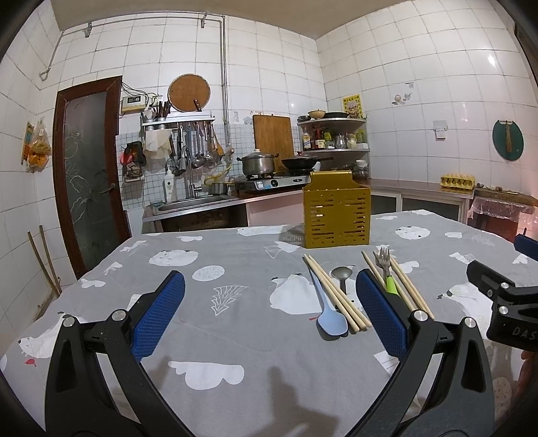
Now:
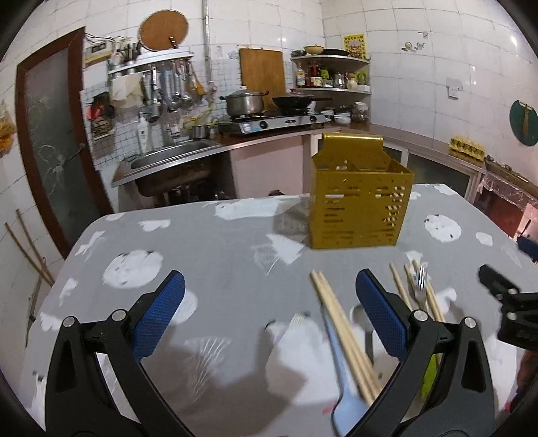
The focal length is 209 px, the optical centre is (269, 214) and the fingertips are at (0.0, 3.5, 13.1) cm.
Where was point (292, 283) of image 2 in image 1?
[291, 261]
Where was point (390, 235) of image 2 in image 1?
[362, 236]
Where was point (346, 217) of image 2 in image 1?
[326, 222]
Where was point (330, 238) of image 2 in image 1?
[317, 239]
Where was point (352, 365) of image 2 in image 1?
[330, 294]
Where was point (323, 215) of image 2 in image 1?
[311, 221]
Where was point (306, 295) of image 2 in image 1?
[299, 266]
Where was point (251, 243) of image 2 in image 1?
[262, 245]
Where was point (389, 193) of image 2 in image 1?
[354, 202]
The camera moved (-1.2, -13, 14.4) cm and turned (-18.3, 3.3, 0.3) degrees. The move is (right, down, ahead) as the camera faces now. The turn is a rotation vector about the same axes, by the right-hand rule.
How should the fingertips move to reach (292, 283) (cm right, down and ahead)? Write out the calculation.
Same point in image 1: (291, 261)
Lens distortion: small
Without the rotation = (291, 261) rotated by (18.3, -3.3, -0.3) degrees = (279, 193)
Disparity in y = 193 − 283 = -90 px
Pixels from centre = 193 − 214 = -21 px
Depth = (focal length × move down − pixels from centre × move ahead) ÷ disparity = (209 × (-13) − (-21) × 14.4) ÷ (-90) = (-2717 − (-302.4)) ÷ (-90) = -2414.6 ÷ (-90) = 26.8 cm
Right of the camera ≈ 3.2 cm
Down from the camera ≈ 9.4 cm
Offset = (right, down, depth) − fingertips = (3.2, 9.4, 26.8) − (0.0, 3.5, 13.1) = (3.2, 5.9, 13.7) cm
Would closing now pinch that exact spot? no
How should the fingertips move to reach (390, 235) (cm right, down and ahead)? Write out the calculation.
Same point in image 1: (362, 236)
Lens distortion: significant, but it mostly cancels in the depth
Without the rotation = (362, 236) rotated by (18.3, -3.3, -0.3) degrees = (349, 168)
Disparity in y = 168 − 235 = -67 px
Pixels from centre = 168 − 214 = -46 px
Depth = (focal length × move down − pixels from centre × move ahead) ÷ disparity = (209 × (-13) − (-46) × 14.4) ÷ (-67) = (-2717 − (-662.4)) ÷ (-67) = -2054.6 ÷ (-67) = 30.7 cm
Right of the camera ≈ 20.4 cm
Down from the camera ≈ 3.6 cm
Offset = (right, down, depth) − fingertips = (20.4, 3.6, 30.7) − (0.0, 3.5, 13.1) = (20.4, 0.1, 17.6) cm
Would closing now pinch that exact spot? no
